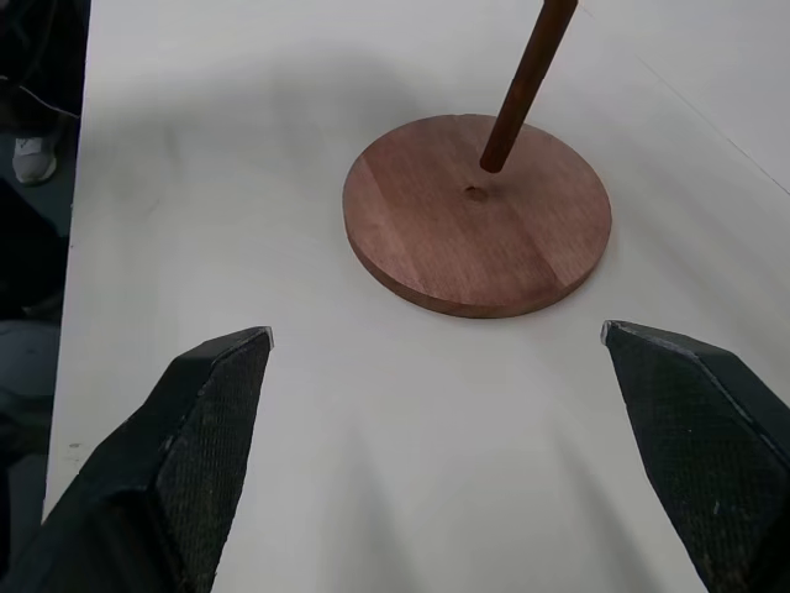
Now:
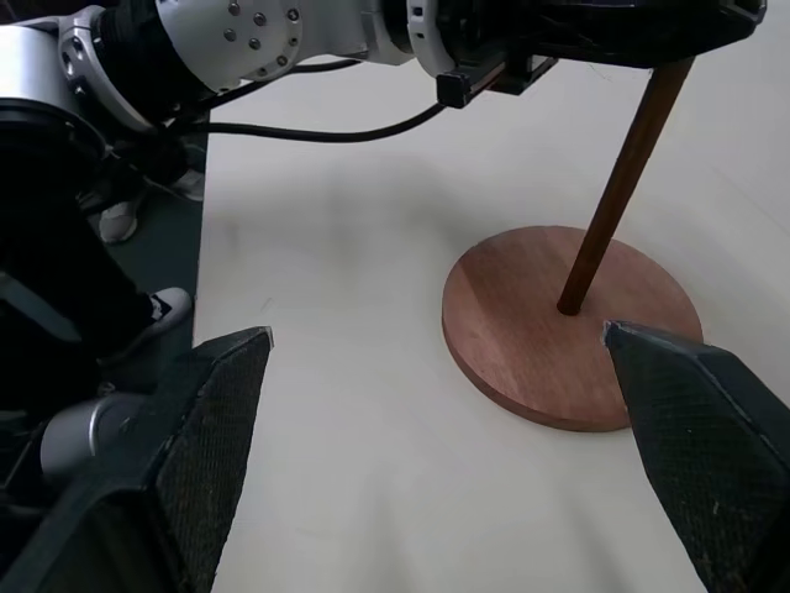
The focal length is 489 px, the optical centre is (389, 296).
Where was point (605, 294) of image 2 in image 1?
[515, 180]
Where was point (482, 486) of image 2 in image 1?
[378, 377]
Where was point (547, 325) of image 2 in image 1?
[453, 213]
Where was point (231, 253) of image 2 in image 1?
[113, 157]
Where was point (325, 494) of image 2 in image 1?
hidden
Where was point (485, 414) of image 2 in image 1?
[386, 307]
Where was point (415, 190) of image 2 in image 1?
[321, 84]
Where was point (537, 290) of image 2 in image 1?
[444, 179]
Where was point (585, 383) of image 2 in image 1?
[489, 269]
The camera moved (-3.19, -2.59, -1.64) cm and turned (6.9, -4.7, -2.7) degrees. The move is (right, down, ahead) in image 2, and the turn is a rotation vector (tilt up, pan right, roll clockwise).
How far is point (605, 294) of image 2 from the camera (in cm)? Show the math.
Same point in image 1: (515, 180)
Lens distortion: small
Without the rotation = (515, 180) rotated by (-6.9, 4.7, 2.7) degrees = (560, 246)
Disparity in y = 246 − 294 = -48 px
Pixels from centre = 246 − 296 = -50 px
Depth = (focal length × move down − pixels from centre × move ahead) ÷ disparity = (489 × (-2.59) − (-50) × (-1.64)) ÷ (-48) = (-1266.51 − 82) ÷ (-48) = -1348.51 ÷ (-48) = 28.1 cm
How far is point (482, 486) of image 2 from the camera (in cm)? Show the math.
Same point in image 1: (378, 377)
Lens distortion: small
Without the rotation = (378, 377) rotated by (-6.9, 4.7, 2.7) degrees = (413, 440)
Disparity in x = 413 − 482 = -69 px
Pixels from centre = 413 − 389 = 24 px
Depth = (focal length × move right − pixels from centre × move ahead) ÷ disparity = (489 × (-3.19) − 24 × (-1.64)) ÷ (-69) = (-1559.91 − (-39.36)) ÷ (-69) = -1520.55 ÷ (-69) = 22.0 cm
